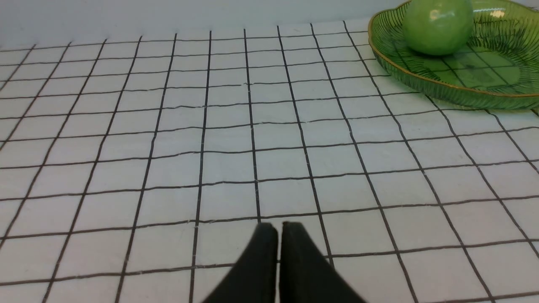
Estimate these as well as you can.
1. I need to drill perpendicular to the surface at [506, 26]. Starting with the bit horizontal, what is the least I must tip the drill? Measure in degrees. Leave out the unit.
46
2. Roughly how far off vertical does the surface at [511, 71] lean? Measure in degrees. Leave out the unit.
89
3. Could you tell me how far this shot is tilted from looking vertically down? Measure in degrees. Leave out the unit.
48
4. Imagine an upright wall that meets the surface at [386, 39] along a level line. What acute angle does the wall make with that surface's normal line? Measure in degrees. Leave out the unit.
33
